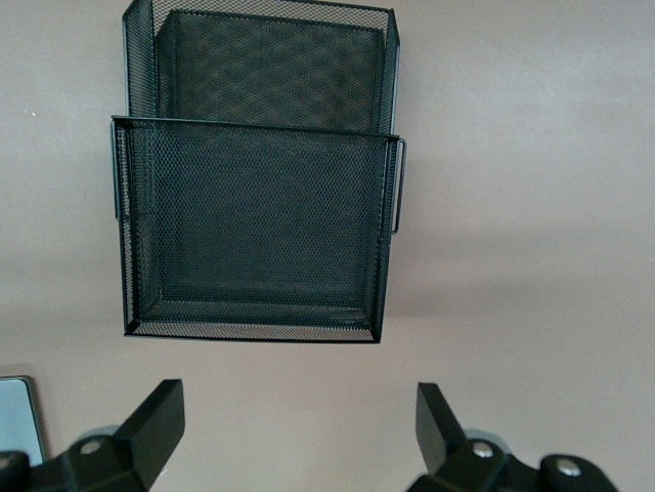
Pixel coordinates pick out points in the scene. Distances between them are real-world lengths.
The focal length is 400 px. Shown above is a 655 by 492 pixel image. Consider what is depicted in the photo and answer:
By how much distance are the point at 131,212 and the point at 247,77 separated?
21.5cm

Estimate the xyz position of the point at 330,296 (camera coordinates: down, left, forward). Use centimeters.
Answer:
(6.2, 0.0, 50.6)

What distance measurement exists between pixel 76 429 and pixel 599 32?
0.87m

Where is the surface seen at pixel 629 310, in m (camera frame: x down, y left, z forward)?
(0.090, -0.433, 0.566)

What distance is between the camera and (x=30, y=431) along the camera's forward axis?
1.778ft

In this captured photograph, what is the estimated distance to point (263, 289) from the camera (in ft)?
1.66

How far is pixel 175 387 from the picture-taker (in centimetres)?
14.3

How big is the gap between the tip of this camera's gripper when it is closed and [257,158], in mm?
278

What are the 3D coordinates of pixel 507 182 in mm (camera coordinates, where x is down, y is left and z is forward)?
(-84, -231, 515)

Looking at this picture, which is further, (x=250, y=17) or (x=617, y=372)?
(x=617, y=372)

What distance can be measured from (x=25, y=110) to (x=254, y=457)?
21.41 inches

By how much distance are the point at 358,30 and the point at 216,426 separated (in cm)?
55.8

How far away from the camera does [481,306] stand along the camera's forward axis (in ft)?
1.80

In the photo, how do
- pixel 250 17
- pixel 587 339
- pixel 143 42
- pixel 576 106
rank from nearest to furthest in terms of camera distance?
pixel 143 42 < pixel 250 17 < pixel 576 106 < pixel 587 339

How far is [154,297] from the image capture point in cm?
42.9

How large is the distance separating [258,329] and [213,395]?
221 millimetres

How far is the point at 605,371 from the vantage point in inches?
23.03

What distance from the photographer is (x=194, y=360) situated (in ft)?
1.77

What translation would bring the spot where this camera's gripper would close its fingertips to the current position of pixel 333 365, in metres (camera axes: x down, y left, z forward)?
(0.105, -0.015, 0.391)

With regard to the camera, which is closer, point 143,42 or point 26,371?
point 143,42

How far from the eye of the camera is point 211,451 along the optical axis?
572 millimetres

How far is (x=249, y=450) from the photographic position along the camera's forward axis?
575 millimetres

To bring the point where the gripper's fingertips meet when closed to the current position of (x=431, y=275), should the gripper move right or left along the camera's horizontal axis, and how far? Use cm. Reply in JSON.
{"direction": "right", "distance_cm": 14.7}

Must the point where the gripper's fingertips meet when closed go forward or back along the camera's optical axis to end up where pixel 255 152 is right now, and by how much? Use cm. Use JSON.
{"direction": "forward", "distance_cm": 21.9}

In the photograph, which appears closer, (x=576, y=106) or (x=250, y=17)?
(x=250, y=17)

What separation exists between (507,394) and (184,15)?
0.66 meters

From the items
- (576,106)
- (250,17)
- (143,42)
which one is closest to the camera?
(143,42)
